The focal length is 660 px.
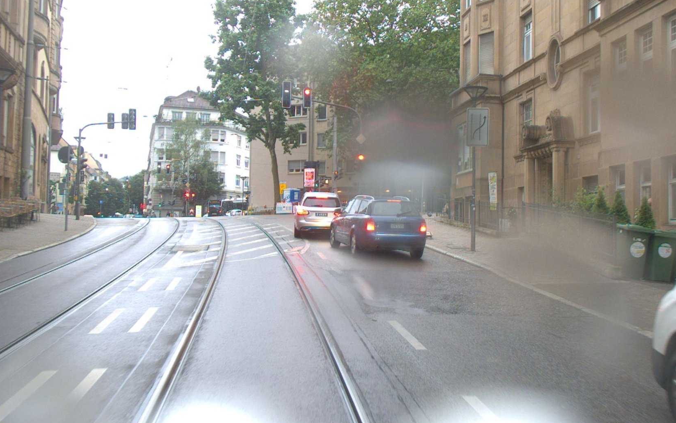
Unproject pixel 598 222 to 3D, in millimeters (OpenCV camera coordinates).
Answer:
(5719, 231, 14458)

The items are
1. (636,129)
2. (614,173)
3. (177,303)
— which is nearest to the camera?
(177,303)

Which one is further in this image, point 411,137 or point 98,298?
point 411,137

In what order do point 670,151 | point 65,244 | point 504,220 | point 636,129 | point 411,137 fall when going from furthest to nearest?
1. point 411,137
2. point 504,220
3. point 65,244
4. point 636,129
5. point 670,151

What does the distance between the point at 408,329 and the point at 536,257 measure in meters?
9.64

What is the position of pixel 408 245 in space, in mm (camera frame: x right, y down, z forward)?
(1637, 748, 15331)

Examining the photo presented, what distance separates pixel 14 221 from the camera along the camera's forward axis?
2510 centimetres

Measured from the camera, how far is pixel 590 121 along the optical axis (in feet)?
67.8

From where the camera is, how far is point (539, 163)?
939 inches

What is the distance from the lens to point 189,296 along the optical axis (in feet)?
31.4

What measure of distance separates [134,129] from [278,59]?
23778 mm

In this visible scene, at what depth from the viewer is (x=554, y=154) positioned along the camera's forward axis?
21.6 m

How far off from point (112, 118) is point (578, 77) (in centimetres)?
3073

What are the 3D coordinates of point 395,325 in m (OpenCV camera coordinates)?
(0.68, 1.27, 7.72)

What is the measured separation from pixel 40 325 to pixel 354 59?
48.3 meters

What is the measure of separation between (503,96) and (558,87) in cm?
472

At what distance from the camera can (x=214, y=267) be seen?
13.1m

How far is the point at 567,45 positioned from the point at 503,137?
19.5 feet

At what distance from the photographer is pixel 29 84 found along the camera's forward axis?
2832 centimetres

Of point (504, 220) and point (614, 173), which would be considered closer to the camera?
point (614, 173)

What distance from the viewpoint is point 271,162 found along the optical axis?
75.6m

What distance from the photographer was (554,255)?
16718 millimetres
